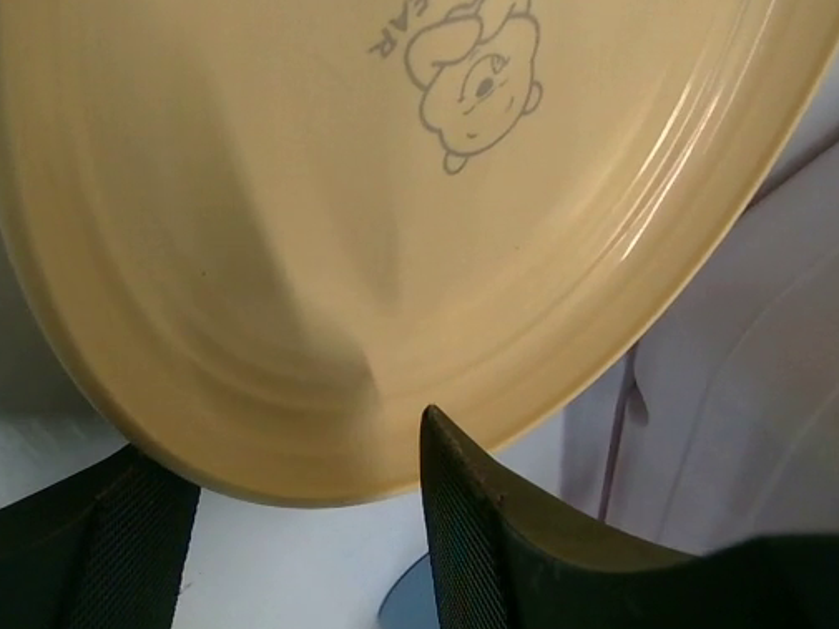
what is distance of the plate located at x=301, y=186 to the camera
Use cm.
The camera is 12.2 cm from the plate located at x=301, y=186.
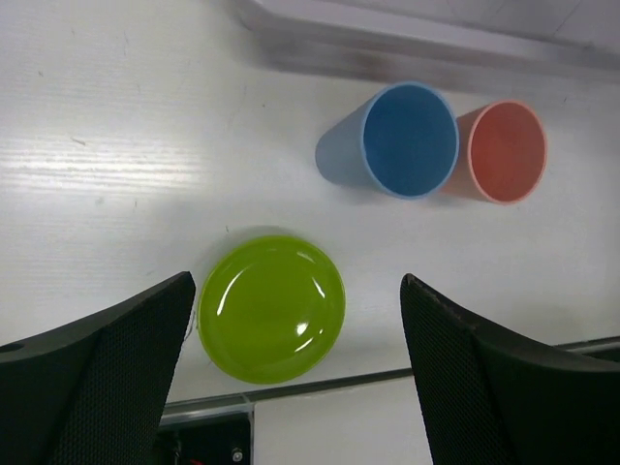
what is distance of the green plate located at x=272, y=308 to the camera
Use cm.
The camera is 38.6 cm from the green plate located at x=272, y=308.
